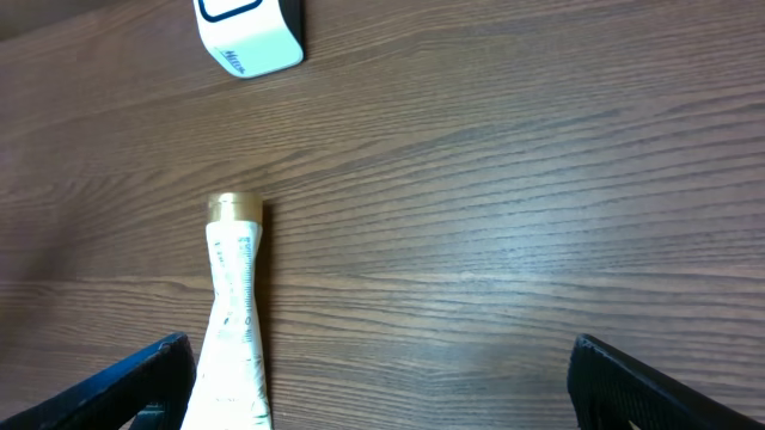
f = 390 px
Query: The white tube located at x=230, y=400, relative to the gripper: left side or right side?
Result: left
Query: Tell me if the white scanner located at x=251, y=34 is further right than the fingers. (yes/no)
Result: no
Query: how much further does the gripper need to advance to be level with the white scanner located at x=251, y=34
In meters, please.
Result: about 0.319m
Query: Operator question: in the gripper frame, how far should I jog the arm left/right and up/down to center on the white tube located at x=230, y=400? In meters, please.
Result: 0.120m to the left / 0.194m down
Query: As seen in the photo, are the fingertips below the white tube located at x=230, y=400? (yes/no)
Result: no
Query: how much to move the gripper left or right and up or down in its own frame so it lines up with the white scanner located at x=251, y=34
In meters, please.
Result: 0.120m to the left / 0.074m up
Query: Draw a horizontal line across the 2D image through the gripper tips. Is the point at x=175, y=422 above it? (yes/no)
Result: no
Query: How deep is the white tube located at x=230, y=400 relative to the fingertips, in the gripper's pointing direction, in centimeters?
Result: about 14.6cm
